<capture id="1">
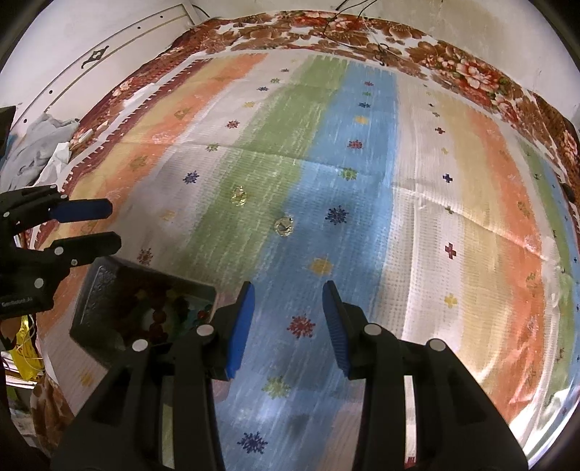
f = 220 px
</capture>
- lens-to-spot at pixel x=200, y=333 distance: 75 millimeters
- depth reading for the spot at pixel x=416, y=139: 285 millimeters
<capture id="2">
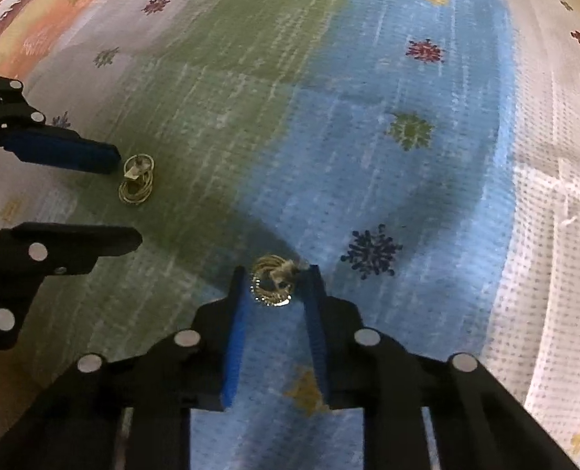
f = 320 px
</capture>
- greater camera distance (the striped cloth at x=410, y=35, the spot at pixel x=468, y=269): the striped cloth at x=410, y=35
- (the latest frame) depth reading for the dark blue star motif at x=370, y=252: 123 millimeters
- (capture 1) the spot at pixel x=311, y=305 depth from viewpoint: 191 millimeters
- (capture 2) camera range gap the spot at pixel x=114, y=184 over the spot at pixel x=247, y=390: 29 millimeters
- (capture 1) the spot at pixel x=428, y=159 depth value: 267 millimeters
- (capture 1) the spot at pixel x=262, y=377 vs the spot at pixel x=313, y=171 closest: the spot at pixel x=262, y=377
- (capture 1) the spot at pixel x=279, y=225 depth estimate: 232 millimeters
